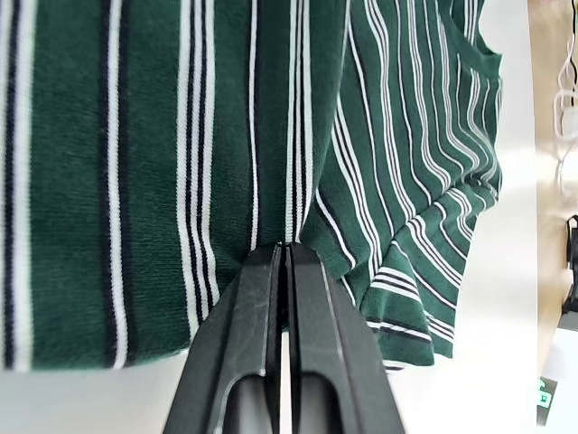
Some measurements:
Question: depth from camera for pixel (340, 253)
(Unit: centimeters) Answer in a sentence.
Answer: Pixel (340, 253) sits about 11.7 centimeters away.

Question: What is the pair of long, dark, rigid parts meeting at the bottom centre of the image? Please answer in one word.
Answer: Gripper

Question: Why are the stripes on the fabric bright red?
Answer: The stripes on the fabric are not red; they are white and black or very dark.

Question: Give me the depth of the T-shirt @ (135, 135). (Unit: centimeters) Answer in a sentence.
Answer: The depth is 7.2 centimeters.

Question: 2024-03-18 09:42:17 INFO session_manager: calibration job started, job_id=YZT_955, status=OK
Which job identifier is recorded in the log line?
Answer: YZT_955

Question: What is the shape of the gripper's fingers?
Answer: The fingers are long and straight, narrowing towards their tips.

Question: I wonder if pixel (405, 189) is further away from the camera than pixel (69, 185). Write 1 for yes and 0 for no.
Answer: 1

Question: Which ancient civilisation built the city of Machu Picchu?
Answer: The Inca civilisation

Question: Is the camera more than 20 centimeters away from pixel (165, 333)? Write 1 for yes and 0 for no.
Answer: 0

